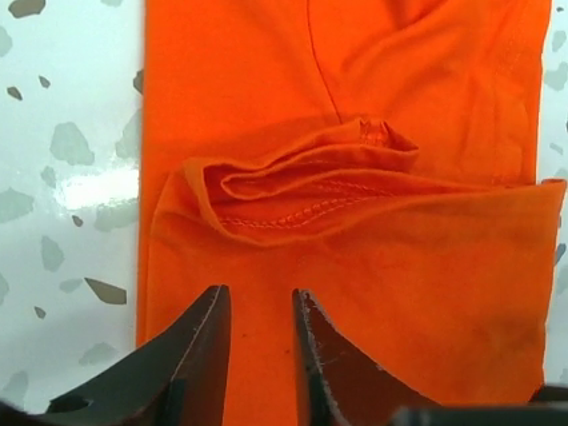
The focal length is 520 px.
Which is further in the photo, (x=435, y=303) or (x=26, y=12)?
(x=435, y=303)

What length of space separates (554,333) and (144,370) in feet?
0.90

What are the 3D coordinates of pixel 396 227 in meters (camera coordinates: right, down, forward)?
(0.051, 0.007, 0.234)

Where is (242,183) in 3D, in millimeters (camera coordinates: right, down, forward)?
(-17, -12, 206)

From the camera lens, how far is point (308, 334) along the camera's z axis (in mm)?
105

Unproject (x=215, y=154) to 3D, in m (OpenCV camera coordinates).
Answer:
(-0.029, -0.025, 0.219)

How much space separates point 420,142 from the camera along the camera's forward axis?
0.25m

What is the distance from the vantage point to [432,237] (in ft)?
0.80

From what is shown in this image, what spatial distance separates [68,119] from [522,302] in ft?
0.77

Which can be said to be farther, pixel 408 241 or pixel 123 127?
pixel 408 241

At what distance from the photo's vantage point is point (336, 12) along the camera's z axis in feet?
0.78

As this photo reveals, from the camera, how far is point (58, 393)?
20.4 centimetres

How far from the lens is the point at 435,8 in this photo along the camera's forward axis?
0.25 metres

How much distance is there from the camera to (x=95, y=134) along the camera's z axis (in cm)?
21.2

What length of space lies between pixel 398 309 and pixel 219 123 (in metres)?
0.12

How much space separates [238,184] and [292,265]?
0.144 feet

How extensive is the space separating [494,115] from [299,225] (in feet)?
0.40

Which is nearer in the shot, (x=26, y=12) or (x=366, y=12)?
(x=26, y=12)

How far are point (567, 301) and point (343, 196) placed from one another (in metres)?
0.17

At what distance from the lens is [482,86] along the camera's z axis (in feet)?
0.86

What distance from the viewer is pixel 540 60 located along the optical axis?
0.914ft
